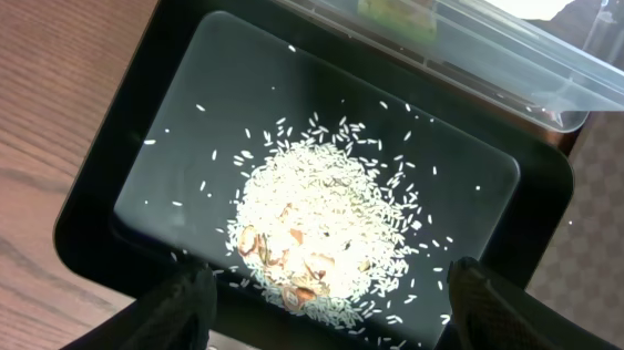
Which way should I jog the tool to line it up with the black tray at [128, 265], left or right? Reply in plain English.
Left, no doubt.
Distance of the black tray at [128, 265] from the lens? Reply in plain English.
Estimated at 22.7cm.
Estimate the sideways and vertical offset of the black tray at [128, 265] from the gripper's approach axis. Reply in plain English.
It's 12.7cm left and 9.3cm down in the gripper's frame.
